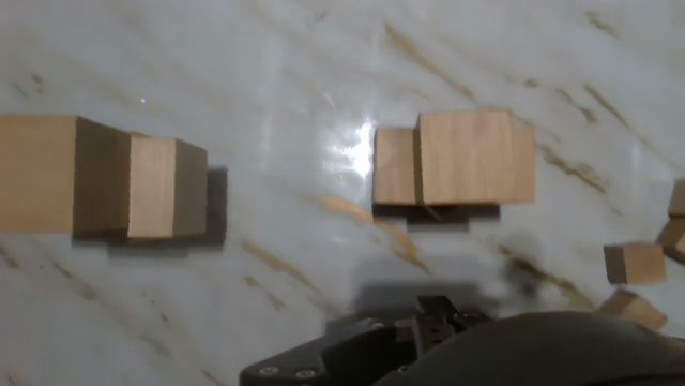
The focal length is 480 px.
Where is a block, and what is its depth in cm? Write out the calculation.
Position in the image: (65, 154)
Endpoints: (65, 116), (65, 232)
Apparent span = 232 − 116 = 116 px
Physical span ≈ 5.4 cm
Distance = focal length × physical span ÷ apparent span = 480 × 5.4 ÷ 116 = 22.3 cm
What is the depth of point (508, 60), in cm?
40.0
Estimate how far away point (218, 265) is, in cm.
39.9
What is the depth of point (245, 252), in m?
0.399
